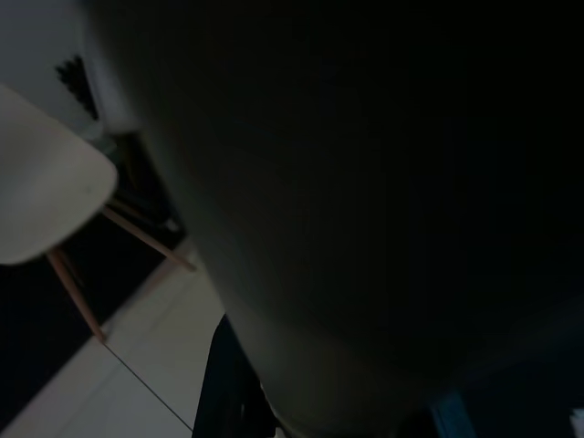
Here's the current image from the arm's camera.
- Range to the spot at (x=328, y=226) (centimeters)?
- about 8.0 cm
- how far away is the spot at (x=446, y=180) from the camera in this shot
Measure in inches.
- about 3.0 in
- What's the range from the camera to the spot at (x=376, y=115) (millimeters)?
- about 75 mm
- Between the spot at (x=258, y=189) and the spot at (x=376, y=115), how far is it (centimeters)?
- about 4.0 cm
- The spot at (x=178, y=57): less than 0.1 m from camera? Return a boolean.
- true
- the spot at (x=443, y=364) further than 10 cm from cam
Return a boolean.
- false
